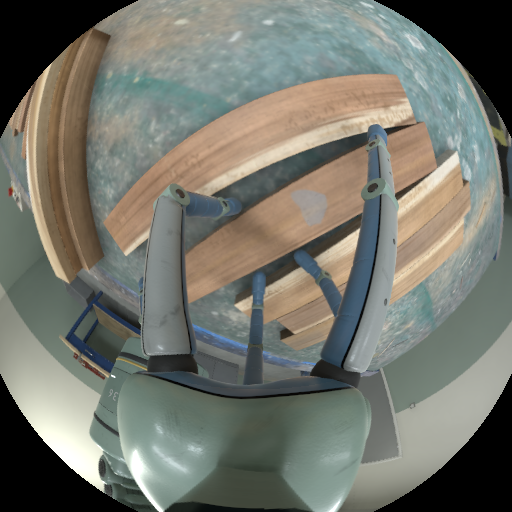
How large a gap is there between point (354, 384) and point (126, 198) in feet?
0.760

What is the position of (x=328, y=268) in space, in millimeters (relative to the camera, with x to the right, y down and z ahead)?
(84, 14, 184)

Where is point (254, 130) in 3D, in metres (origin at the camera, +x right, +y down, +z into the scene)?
(-0.001, -0.105, 0.115)

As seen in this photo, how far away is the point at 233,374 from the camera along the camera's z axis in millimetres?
1993

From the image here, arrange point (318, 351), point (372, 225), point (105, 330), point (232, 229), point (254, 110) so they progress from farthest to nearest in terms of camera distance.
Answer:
point (105, 330)
point (318, 351)
point (232, 229)
point (254, 110)
point (372, 225)

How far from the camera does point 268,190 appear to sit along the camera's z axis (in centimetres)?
16.2

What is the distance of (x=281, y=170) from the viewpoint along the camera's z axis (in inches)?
5.90

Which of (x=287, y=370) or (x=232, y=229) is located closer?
(x=232, y=229)

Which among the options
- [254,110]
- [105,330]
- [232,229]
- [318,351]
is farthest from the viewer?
[105,330]

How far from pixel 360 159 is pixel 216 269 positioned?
0.191 meters

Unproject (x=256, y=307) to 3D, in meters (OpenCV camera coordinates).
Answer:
(0.001, 0.055, 0.175)

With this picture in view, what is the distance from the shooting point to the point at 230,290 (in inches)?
9.28

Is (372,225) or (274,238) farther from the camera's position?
(274,238)

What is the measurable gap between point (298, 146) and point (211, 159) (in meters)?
0.076

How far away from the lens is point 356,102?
8.8cm

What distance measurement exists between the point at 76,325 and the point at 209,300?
2.250 meters

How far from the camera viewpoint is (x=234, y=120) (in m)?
0.110

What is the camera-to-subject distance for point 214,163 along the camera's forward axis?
5.16 inches

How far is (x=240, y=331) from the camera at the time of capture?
0.292 m

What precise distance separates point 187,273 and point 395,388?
3282 millimetres

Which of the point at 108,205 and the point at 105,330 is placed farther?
the point at 105,330

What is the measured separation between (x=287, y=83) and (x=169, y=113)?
122 millimetres

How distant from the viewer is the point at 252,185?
0.160m
